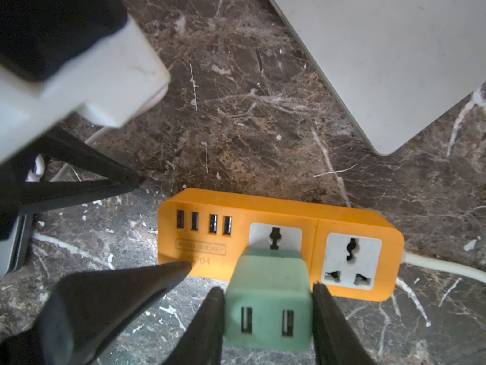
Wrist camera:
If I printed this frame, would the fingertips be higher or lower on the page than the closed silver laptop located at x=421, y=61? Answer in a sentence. In the frame, the fingertips appear lower than the closed silver laptop located at x=421, y=61.
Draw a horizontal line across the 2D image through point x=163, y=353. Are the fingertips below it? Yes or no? No.
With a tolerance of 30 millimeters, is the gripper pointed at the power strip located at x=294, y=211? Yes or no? Yes
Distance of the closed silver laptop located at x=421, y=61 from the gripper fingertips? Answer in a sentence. The fingertips are 177 millimeters from the closed silver laptop located at x=421, y=61.
